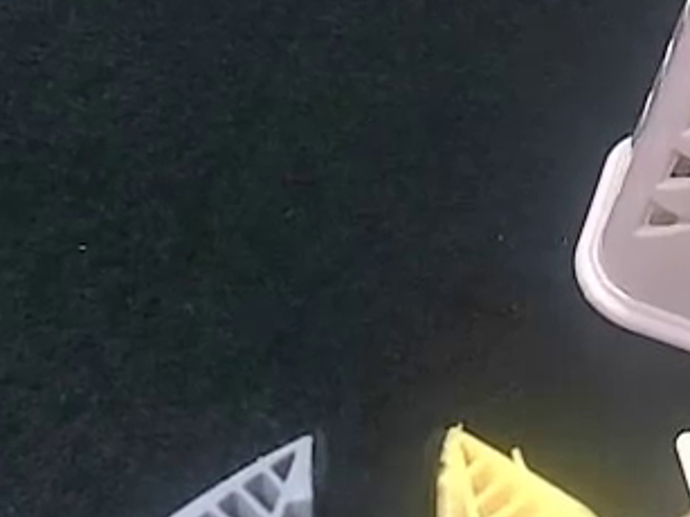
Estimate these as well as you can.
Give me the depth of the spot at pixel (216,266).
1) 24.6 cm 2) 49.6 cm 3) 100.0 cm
1) 24.6 cm

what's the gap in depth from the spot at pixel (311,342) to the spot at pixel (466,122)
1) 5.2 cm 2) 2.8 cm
1) 5.2 cm

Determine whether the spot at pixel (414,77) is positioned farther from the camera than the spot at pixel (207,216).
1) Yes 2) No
1) Yes

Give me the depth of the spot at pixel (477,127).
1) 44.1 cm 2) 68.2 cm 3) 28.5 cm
3) 28.5 cm

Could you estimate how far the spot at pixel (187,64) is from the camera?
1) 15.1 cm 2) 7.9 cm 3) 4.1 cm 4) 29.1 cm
4) 29.1 cm

